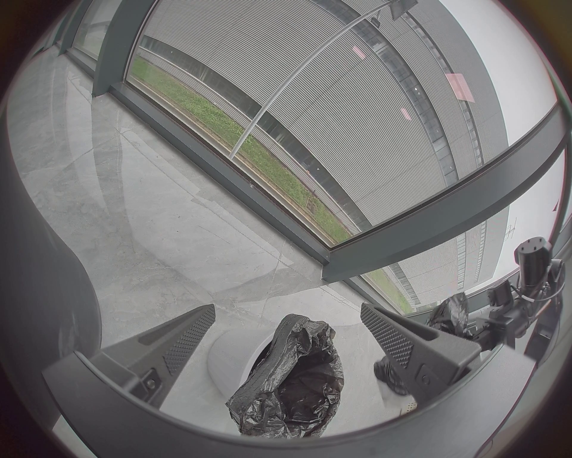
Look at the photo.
### The spot at pixel x=237, y=312 or the spot at pixel x=295, y=204: which one is farther away from the camera?
the spot at pixel x=295, y=204

### The spot at pixel x=406, y=309 or the spot at pixel x=236, y=91: which one is farther away from the camera?
the spot at pixel x=406, y=309

### The spot at pixel x=206, y=185 or the spot at pixel x=243, y=205: which one is farther away from the camera?
the spot at pixel x=243, y=205

### what depth is the spot at pixel x=159, y=137 at
Give it in meters.
~0.436 m

### Now find how far the spot at pixel x=243, y=205 is from the spot at pixel x=237, y=312. Give it in meters.
~0.391 m

### Estimate the distance that separates the spot at pixel x=206, y=185 and the spot at pixel x=406, y=309. Give it in meters.
~1.926 m

### Could you work out the distance between the spot at pixel x=236, y=91 and the spot at pixel x=295, y=204? Give it in meters.
~0.499 m

